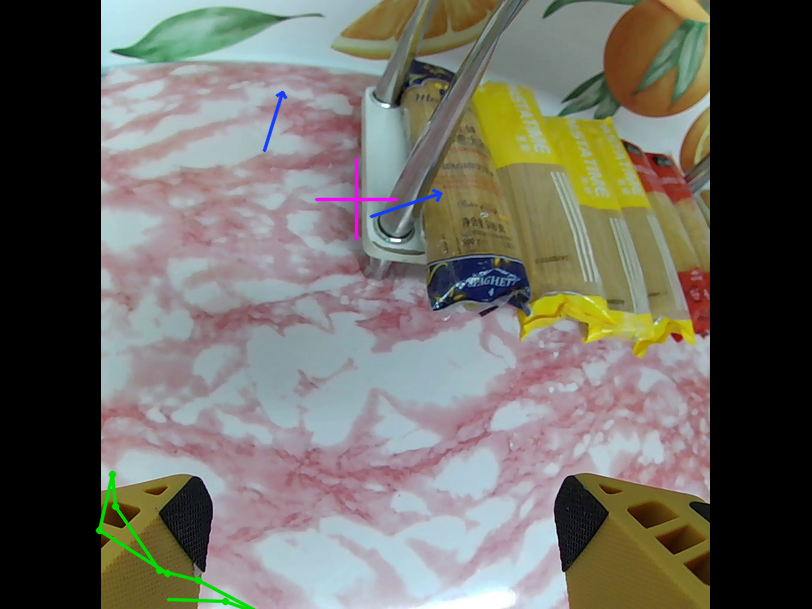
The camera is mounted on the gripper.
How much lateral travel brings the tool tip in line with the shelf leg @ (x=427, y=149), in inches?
1.5 to the right
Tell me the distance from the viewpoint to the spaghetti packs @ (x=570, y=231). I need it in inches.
11.0
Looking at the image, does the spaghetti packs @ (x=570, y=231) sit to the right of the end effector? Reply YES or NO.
YES
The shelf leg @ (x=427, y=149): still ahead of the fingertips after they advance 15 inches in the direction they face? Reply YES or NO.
NO
